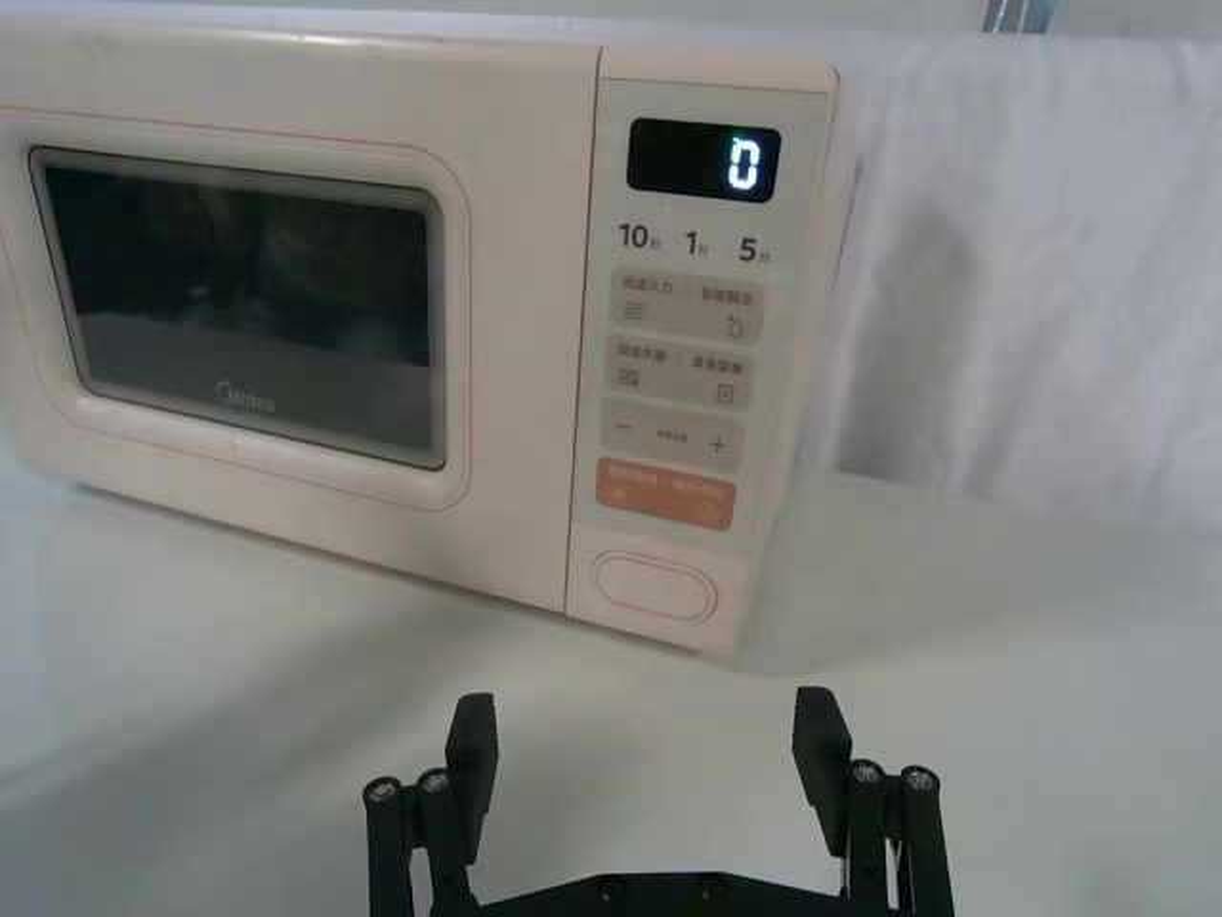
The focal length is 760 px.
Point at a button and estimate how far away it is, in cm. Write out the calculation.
Position in the image: (659, 587)
Edges: (592, 571), (714, 600)
Size in pixels = sqrt((714 - 592)**2 + (600 - 571)**2) = 125 px
True size ~ 5.6 cm
Distance = focal length * true size / size in pixels = 760 * 5.6 / 125 = 34.0 cm
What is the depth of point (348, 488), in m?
0.369
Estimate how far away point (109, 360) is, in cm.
39.0
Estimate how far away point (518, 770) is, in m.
0.290
